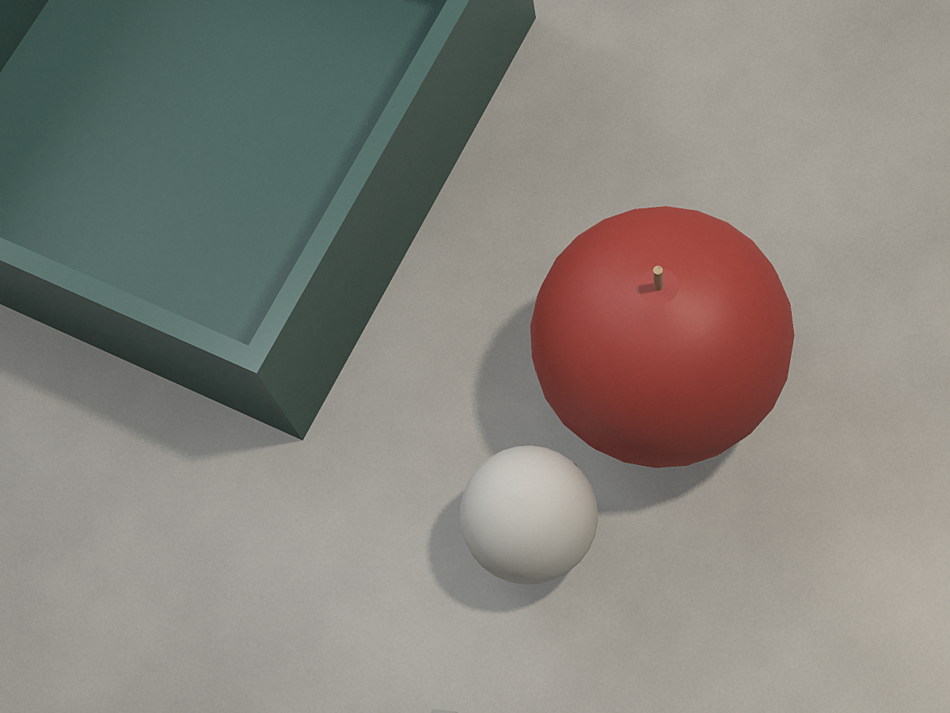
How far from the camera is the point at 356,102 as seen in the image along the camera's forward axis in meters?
0.532

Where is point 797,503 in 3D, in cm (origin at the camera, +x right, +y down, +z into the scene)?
(9.5, 4.3, 46.3)

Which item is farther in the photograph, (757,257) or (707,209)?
(707,209)

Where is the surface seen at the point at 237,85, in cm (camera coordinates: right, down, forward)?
(-8.2, -9.4, 54.1)

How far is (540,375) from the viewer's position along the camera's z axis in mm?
445

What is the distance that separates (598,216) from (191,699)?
197 mm

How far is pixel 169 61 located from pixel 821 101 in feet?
0.735

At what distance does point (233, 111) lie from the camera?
0.537 metres

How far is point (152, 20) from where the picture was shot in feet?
1.824

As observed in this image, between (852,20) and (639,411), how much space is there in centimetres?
18.2

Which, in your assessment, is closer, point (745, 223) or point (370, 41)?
point (745, 223)

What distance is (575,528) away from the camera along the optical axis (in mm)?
436

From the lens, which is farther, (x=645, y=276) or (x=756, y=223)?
(x=756, y=223)

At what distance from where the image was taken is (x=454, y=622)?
1.519 feet

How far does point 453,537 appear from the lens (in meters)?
0.473

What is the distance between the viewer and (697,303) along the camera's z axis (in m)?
0.418

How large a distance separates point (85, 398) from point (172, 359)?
48 millimetres

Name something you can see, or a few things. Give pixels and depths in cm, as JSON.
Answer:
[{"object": "ball", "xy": [528, 515], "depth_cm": 43.2}]
